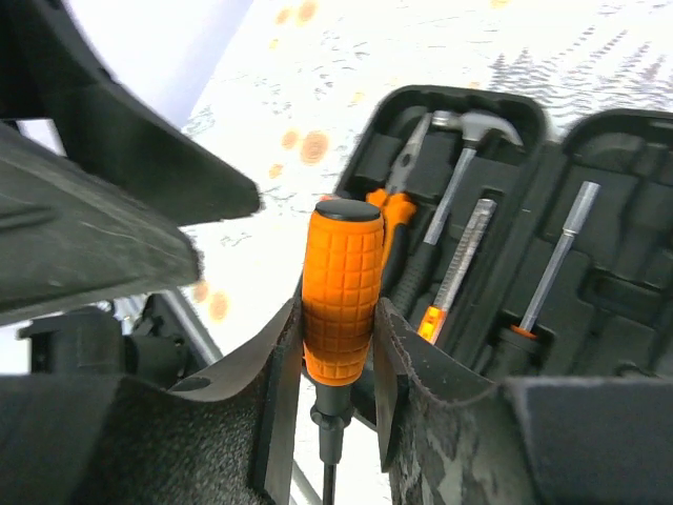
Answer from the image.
- depth to the spot at pixel (201, 485): 47 mm
- deeper object, the spot at pixel (469, 112) vs the spot at pixel (360, 335): the spot at pixel (469, 112)
- farther one between the spot at pixel (596, 182) and the spot at pixel (379, 115): the spot at pixel (379, 115)
- point-to-point distance the spot at pixel (596, 182)–the spot at pixel (189, 43): 540 mm
- the spot at pixel (286, 273) depth (from camera): 410 mm
- the spot at pixel (189, 43) z-depth: 563 mm
- measured distance the spot at pixel (286, 273) to the spot at pixel (379, 115): 173 mm
